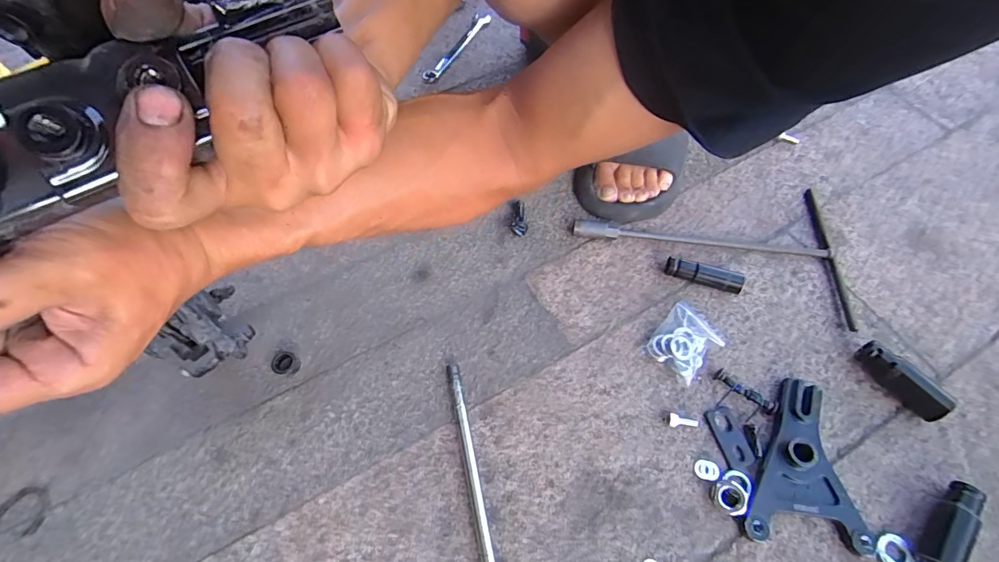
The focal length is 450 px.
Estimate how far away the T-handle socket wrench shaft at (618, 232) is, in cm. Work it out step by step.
Edge pixels: (570, 227), (825, 249)
True size ≈ 28.5 cm
Size in pixels = sqrt((825 - 570)^2 + (249 - 227)^2) = 256 px
Depth = focal length * true size / size in pixels = 450 * 28.5 / 256 = 50.1 cm
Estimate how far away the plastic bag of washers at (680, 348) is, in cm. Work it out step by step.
Edge pixels: (673, 305), (724, 346)
True size ≈ 6.5 cm
Size in pixels = sqrt((724 - 673)^2 + (346 - 305)^2) = 65 px
Depth = focal length * true size / size in pixels = 450 * 6.5 / 65 = 45.0 cm
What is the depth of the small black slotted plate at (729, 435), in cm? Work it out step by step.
Edge pixels: (716, 405), (748, 473)
True size ≈ 7.0 cm
Size in pixels = sqrt((748 - 716)^2 + (473 - 405)^2) = 75 px
Depth = focal length * true size / size in pixels = 450 * 7.0 / 75 = 42.0 cm
